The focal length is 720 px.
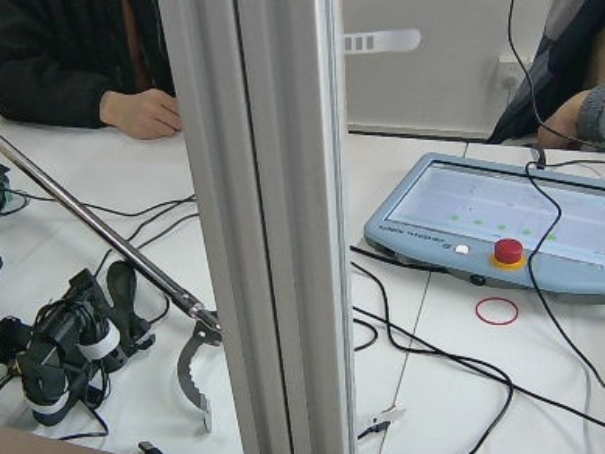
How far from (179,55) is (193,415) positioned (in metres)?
0.470

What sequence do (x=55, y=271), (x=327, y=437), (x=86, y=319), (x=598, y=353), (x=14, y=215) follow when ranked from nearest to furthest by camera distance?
(x=327, y=437)
(x=86, y=319)
(x=598, y=353)
(x=55, y=271)
(x=14, y=215)

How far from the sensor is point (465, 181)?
3.022 ft

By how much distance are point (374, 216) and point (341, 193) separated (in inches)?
22.06

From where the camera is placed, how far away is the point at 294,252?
31.7 cm

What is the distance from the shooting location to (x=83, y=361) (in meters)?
0.678

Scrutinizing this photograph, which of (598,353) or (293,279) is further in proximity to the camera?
(598,353)

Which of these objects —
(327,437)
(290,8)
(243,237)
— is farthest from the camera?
(327,437)

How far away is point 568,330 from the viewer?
0.729m

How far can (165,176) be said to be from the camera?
3.468ft

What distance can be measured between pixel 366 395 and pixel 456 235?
240 millimetres

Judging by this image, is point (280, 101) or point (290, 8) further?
point (280, 101)

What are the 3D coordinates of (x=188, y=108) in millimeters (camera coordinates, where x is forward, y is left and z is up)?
(289, 46, 48)

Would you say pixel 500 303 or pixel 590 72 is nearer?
pixel 500 303

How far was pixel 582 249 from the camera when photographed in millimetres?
781

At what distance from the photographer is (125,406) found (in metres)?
0.689

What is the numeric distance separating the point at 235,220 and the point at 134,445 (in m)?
0.409

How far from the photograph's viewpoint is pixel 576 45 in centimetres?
120.4

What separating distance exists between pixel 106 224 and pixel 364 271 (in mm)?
361

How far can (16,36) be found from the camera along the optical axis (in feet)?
3.866

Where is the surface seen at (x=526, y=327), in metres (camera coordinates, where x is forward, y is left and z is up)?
(0.736, -0.229, -0.103)

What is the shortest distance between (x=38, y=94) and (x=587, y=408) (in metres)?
0.954

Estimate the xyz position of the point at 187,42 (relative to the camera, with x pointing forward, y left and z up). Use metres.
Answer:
(0.272, 0.043, 0.069)
